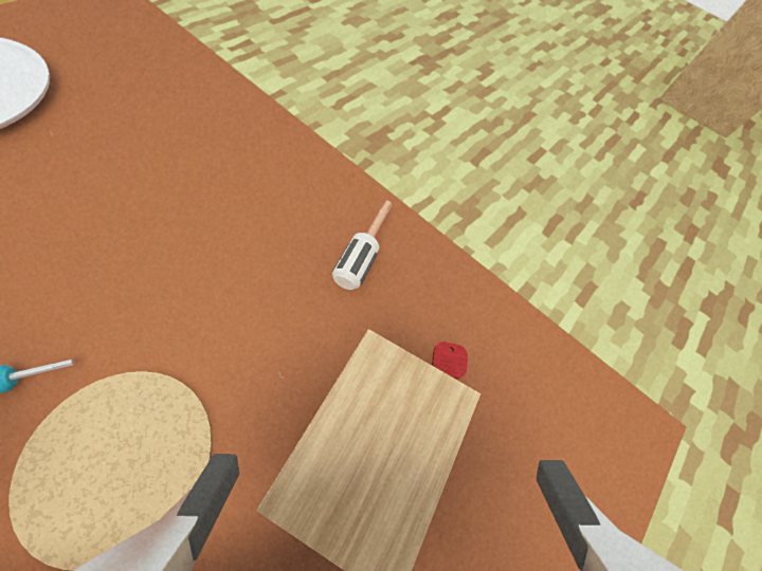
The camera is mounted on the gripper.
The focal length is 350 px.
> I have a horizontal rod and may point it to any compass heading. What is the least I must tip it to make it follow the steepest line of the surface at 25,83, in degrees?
Approx. 0°
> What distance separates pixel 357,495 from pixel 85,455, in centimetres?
Approx. 17cm
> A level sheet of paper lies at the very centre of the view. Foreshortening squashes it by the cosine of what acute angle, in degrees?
Approx. 28°
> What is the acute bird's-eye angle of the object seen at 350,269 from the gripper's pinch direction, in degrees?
Approx. 68°
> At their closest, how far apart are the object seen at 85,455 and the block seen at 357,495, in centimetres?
Approx. 5cm
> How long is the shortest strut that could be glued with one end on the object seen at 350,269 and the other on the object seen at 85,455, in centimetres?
Approx. 12cm
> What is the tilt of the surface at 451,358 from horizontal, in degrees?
Approx. 0°
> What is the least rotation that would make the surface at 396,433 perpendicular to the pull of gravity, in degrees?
Approx. 0°
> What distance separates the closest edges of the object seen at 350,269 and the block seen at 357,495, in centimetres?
Approx. 6cm
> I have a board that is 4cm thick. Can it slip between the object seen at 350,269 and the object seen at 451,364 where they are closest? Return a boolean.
True
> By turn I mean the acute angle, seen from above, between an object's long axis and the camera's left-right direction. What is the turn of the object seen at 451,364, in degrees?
Approx. 80°
